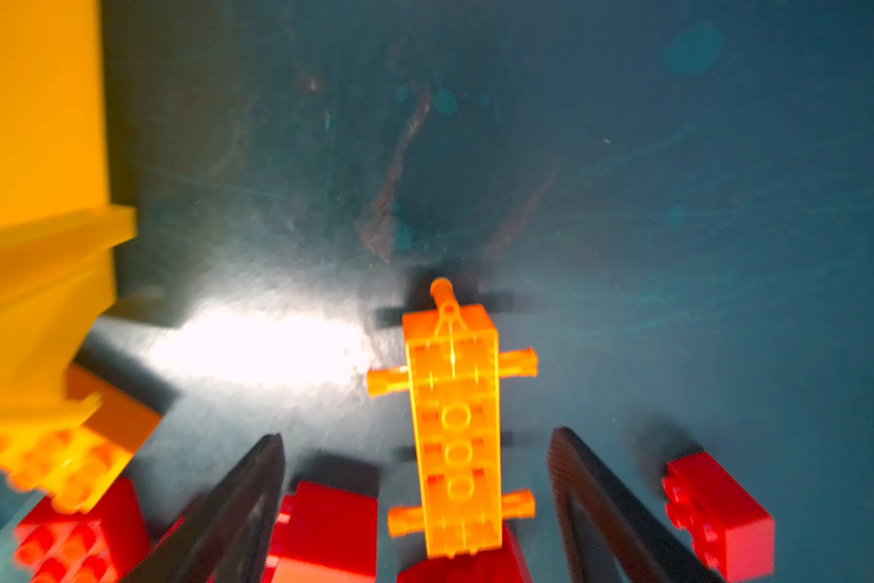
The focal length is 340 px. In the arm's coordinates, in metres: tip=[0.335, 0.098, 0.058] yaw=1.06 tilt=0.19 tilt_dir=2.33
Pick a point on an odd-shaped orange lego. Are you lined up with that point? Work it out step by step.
Odd-shaped orange lego: pixel (454, 367)
Spot straight below the gripper: (392, 355)
Gap right in the picture ~ 0.019 m
Gap up in the picture ~ 0.013 m, after correcting for the viewing angle (in raw pixels, the point is below the landing spot)
Picture right, in the arm's axes = (cos(yaw), sin(yaw)) = (cos(1.06), sin(1.06)) = (0.489, 0.872)
Picture up, in the arm's axes = (-sin(yaw), cos(yaw)) = (-0.872, 0.489)
Move = gap right * picture right + gap up * picture up = 0.019 * (0.489, 0.872) + 0.013 * (-0.872, 0.489) = (-0.002, 0.023) m
Target = tip + move = (0.335, 0.098) + (-0.002, 0.023) = (0.333, 0.121) m
Distance to move = sqrt((-0.002)**2 + 0.023**2) = 0.023 m
Lined up (within 0.02 m)? 0.023 >= 0.02, so no
